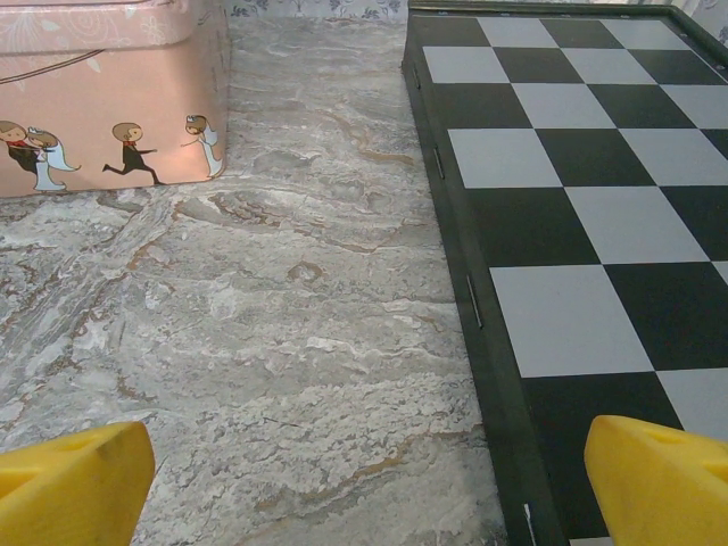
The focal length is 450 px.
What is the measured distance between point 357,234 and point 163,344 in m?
0.10

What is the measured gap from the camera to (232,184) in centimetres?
23.0

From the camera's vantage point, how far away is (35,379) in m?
0.16

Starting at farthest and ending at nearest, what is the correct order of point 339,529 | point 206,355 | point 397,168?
1. point 397,168
2. point 206,355
3. point 339,529

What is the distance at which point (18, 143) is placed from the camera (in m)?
0.20

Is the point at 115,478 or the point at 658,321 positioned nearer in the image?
the point at 115,478

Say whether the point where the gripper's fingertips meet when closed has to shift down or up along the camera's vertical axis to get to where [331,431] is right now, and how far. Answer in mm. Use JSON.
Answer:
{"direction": "down", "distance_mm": 19}

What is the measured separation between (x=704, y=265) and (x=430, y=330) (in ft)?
0.32

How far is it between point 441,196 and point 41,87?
0.17 meters

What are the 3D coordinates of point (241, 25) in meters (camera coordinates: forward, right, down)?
(0.341, -0.096, -0.191)

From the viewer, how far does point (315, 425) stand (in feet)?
0.51

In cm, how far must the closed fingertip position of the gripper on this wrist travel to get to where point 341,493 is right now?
6.0

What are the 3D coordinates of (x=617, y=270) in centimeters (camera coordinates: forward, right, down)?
(14.8, 8.4, -0.1)

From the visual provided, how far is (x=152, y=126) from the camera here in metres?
0.20

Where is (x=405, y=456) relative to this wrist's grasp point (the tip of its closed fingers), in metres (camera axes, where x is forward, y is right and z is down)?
(0.056, 0.012, 0.026)

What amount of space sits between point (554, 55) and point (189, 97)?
0.627 feet

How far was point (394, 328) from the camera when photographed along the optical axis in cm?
18.0

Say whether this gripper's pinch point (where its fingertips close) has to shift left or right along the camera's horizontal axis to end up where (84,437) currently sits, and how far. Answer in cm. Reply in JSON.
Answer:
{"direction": "left", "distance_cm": 5.4}

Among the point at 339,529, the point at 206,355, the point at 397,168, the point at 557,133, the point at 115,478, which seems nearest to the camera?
the point at 115,478

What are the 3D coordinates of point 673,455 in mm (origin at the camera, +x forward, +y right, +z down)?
(72, 50, 30)

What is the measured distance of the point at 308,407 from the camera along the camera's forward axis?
0.520 feet

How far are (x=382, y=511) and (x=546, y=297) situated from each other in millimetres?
85

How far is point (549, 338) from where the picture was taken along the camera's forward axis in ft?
0.44

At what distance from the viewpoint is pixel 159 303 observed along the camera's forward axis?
183mm

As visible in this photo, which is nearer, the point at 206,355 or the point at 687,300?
the point at 687,300

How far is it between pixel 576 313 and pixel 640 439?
0.07m
